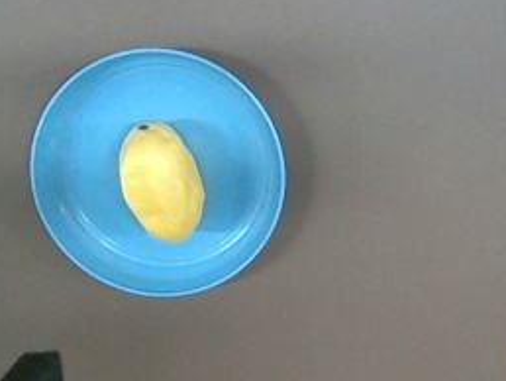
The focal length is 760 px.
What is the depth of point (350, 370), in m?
0.62
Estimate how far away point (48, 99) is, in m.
0.60
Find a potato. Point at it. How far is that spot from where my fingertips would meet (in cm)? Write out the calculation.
Where the fingertips would meet: pixel (288, 362), depth ~ 16.4 cm
Potato: pixel (161, 179), depth ~ 53.5 cm
Ahead = object depth - fingertip depth = 53.5 - 16.4 = 37.1 cm
Right of the fingertips ~ -11.4 cm
Down from the fingertips ~ 0.6 cm
Distance = sqrt(ahead**2 + right**2 + down**2) = sqrt(37.1**2 + (-11.4)**2 + 0.6**2) = 38.8 cm
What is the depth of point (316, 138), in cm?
59.5
